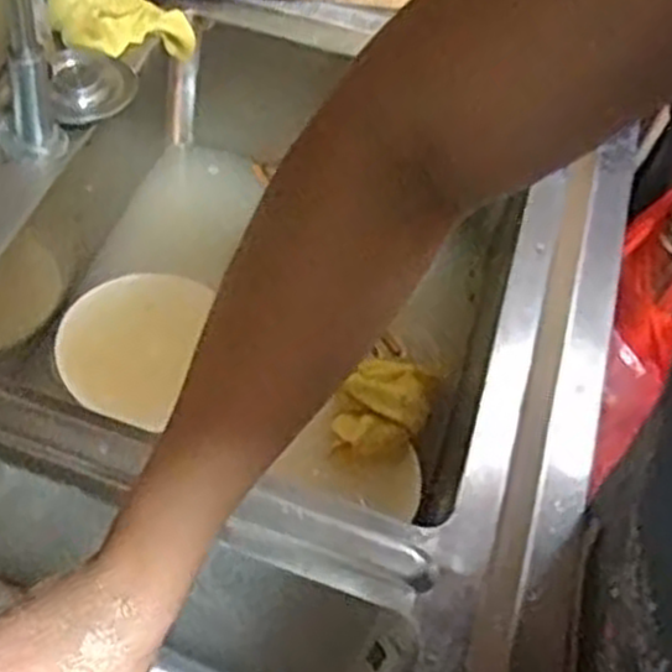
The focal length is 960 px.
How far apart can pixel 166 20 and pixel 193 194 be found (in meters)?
0.153

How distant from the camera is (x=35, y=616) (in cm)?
33.7

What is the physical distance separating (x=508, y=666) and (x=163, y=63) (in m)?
0.567

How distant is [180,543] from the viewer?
13.91 inches

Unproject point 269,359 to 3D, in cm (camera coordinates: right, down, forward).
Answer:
(-2.6, 0.9, 37.0)

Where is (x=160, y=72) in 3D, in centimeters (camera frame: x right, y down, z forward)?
(-15.2, -22.6, 81.5)

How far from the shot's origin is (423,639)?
0.476m

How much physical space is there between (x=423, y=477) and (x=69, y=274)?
306 mm

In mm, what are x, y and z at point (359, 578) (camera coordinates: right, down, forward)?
(10, 122, 489)

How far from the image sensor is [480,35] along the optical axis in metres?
0.349

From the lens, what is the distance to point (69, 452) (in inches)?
19.71

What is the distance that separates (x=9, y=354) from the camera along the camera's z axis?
69.9 cm

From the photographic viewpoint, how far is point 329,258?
37.3 centimetres

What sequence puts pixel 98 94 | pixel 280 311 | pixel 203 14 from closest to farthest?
pixel 280 311 < pixel 98 94 < pixel 203 14

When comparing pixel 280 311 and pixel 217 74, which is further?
pixel 217 74

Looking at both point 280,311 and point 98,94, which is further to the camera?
point 98,94

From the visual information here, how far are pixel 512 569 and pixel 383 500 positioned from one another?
0.198 metres

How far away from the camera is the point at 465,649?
0.477 metres

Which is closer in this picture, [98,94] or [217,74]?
[98,94]

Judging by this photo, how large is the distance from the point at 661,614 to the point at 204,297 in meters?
0.523

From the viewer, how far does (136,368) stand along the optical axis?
73.5 centimetres

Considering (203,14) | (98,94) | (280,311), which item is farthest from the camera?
(203,14)

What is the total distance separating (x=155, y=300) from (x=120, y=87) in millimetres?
169
